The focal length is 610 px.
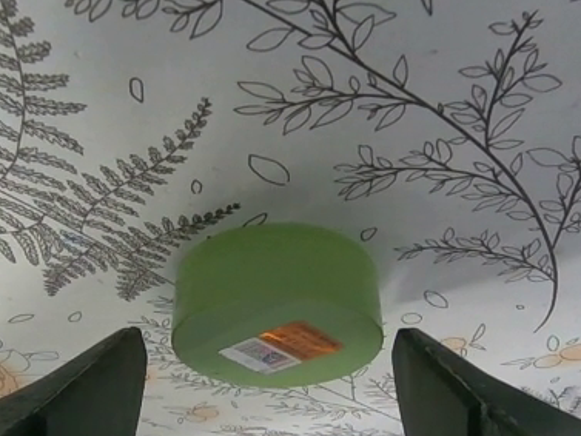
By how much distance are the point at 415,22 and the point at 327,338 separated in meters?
0.073

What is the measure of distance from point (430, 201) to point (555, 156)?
25mm

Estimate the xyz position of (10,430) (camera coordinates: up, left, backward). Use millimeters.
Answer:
(-29, 38, -78)

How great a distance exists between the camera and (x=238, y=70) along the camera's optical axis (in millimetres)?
99

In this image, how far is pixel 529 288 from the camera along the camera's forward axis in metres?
0.157

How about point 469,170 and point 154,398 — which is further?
point 154,398

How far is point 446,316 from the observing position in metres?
0.167

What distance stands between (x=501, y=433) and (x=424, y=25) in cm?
6.0

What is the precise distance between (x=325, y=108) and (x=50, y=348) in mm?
120

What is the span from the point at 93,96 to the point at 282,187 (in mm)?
40

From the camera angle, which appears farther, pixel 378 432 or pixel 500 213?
pixel 378 432

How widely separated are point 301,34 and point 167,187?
4.3cm

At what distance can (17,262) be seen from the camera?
0.459 feet

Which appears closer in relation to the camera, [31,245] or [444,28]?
[444,28]

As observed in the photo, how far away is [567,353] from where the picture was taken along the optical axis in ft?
0.620

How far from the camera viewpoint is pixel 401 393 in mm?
136

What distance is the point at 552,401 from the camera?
0.222 meters

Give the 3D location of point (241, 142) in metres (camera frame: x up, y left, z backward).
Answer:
(0.014, 0.009, -0.112)

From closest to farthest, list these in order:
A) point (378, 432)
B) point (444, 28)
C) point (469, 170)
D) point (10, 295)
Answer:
1. point (444, 28)
2. point (469, 170)
3. point (10, 295)
4. point (378, 432)

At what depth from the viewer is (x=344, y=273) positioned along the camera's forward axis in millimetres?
131

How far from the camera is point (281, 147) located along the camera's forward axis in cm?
11.3

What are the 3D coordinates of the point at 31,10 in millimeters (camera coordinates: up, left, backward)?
(30, 38, -89)

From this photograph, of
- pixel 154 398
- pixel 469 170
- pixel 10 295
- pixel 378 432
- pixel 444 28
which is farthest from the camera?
pixel 378 432
